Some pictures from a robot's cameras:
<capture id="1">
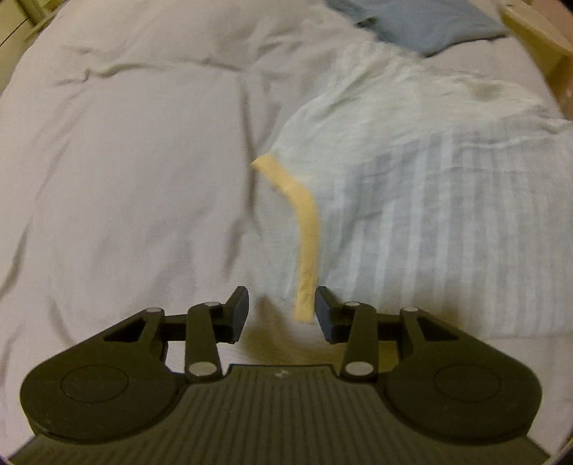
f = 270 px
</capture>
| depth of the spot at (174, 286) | 196 mm |
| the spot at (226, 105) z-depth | 233 mm |
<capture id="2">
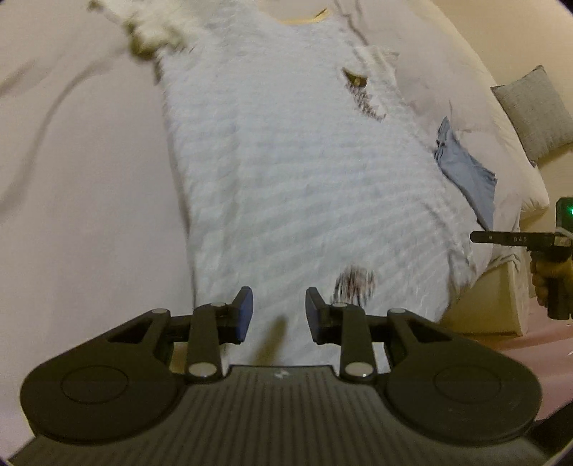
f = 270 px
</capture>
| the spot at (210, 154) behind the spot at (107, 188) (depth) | 53 mm |
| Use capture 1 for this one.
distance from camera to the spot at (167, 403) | 47 mm |
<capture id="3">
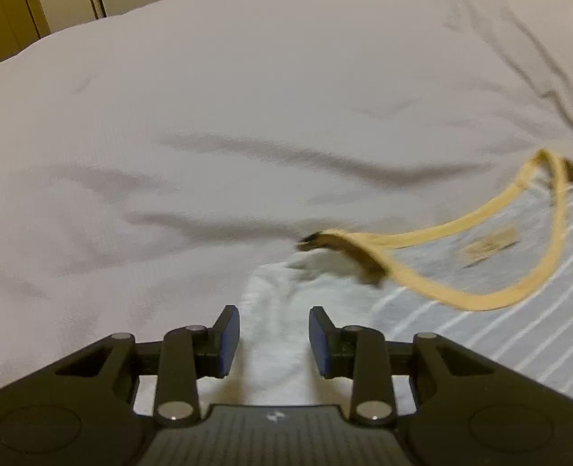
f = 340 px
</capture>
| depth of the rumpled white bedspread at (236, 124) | 290 mm |
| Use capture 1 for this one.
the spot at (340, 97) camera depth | 214 mm |
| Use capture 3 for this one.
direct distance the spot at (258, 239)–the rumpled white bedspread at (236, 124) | 120 mm |
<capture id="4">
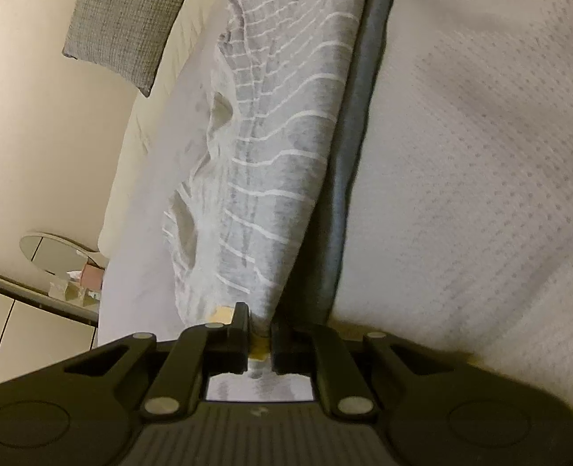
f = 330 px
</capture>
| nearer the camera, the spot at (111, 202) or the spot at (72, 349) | the spot at (111, 202) |
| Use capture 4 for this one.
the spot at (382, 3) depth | 127 mm |
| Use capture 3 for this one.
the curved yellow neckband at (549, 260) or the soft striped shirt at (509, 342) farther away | the curved yellow neckband |
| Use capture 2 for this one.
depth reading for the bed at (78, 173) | 169 mm |
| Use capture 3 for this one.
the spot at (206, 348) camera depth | 98 mm |
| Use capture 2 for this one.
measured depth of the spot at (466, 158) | 599 mm |
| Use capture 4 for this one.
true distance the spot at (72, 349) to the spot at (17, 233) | 757 mm |
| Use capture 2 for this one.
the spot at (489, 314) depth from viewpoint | 870 mm |
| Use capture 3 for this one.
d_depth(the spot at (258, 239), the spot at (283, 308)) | 35 mm |
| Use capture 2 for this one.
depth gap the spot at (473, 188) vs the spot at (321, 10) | 101 mm |
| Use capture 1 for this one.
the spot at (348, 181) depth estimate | 184 mm |
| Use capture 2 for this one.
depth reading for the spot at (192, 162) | 224 mm |
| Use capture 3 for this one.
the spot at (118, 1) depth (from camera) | 1149 mm |
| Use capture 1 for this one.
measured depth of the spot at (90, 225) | 220 mm |
